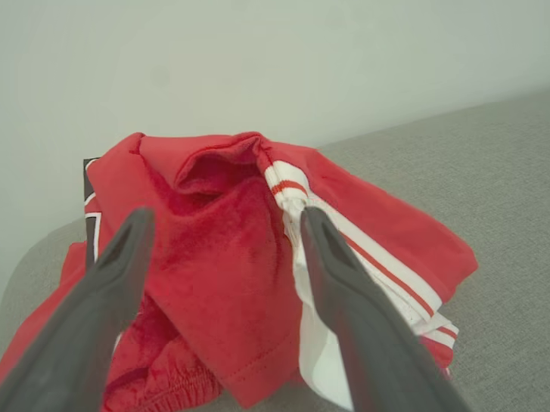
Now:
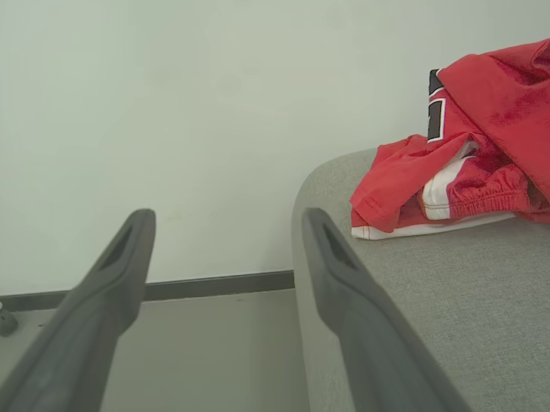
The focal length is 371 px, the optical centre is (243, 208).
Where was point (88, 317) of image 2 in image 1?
on the gripper
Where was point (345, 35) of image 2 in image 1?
[22, 58]
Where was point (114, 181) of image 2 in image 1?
out of view
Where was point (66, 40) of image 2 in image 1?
out of view
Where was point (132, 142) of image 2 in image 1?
out of view
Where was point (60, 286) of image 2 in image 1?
out of view
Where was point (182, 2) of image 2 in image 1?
out of view
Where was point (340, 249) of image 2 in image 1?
on the gripper
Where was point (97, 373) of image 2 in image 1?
on the gripper
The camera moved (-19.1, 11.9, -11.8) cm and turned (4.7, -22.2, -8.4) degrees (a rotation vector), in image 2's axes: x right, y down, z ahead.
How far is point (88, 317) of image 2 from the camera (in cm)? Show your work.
In image 1: it moves with the camera, so can't triangulate
Depth ≈ 8.0 cm
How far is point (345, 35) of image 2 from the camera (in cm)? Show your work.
In image 1: (22, 58)
Lens distortion: small
With the camera's turn undone = (22, 58) rotated by (-4.7, 22.2, 8.4) degrees = (208, 92)
Disparity in x = 208 - 345 = -137 px
Pixels from centre = 208 - 243 = -35 px
Depth = (focal length × move right - pixels from centre × move ahead) / disparity = (371 × (-19.1) - (-35) × (-11.8)) / (-137) = (-7086.1 - 413) / (-137) = -7499.1 / (-137) = 54.7 cm
